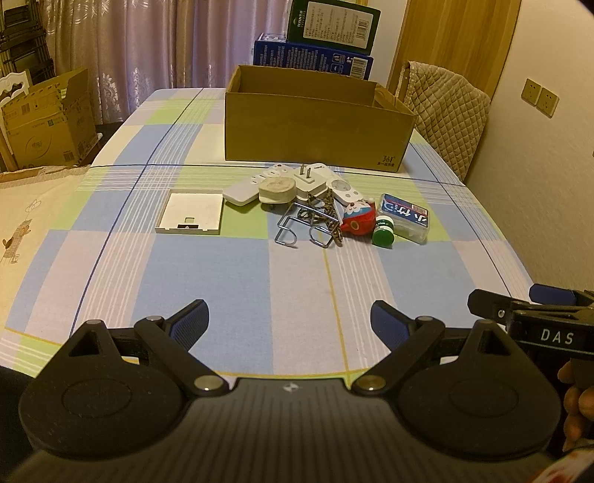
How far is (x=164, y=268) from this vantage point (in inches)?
11.87

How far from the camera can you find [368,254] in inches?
14.20

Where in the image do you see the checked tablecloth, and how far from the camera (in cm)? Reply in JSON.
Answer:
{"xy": [208, 282], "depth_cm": 29.9}

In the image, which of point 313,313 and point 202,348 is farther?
point 313,313

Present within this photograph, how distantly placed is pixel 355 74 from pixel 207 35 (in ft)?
3.769

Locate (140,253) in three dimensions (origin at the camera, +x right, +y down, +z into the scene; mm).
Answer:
(-187, 22, 310)

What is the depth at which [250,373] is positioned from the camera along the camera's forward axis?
0.234 metres

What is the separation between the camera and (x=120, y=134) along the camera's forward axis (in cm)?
51.4

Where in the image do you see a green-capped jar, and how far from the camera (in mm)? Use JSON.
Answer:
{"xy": [383, 232], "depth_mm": 357}

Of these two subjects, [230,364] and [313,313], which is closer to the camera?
[230,364]

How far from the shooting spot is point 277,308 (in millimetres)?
288

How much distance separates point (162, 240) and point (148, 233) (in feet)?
0.089

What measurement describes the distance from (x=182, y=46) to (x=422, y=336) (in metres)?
1.676

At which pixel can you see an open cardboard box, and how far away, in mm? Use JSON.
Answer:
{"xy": [316, 130], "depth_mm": 444}

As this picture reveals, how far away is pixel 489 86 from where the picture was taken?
0.783 meters

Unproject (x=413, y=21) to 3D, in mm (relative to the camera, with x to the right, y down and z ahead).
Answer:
(393, -685, 624)

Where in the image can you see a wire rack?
(313, 225)

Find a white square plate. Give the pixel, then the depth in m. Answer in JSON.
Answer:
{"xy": [191, 215], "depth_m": 0.368}

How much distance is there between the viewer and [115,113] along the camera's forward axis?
57.22 inches

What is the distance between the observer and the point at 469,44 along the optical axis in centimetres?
66.1

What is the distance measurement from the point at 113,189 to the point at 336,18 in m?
0.578

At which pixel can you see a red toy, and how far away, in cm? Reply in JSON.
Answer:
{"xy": [358, 219], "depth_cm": 35.2}

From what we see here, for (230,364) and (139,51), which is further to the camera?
(139,51)
